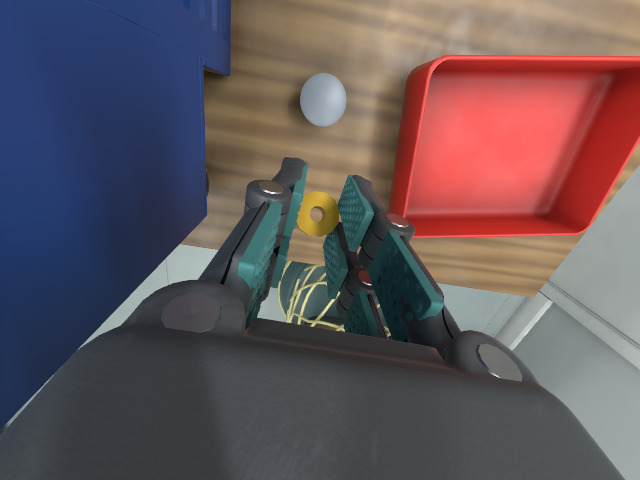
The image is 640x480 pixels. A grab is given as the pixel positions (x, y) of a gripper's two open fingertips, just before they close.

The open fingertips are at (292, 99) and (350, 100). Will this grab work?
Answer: Yes

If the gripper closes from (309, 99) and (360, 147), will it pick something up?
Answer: No

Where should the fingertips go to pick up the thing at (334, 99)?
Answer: [[293, 77], [349, 125]]

